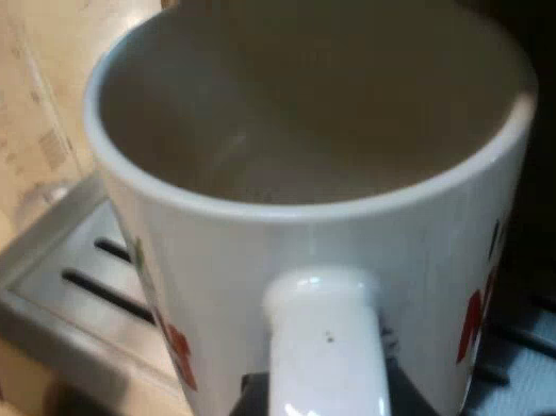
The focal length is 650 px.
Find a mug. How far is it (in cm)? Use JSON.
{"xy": [310, 160], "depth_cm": 17.6}
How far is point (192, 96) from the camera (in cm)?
15.0
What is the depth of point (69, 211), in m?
0.24
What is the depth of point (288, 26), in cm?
15.3
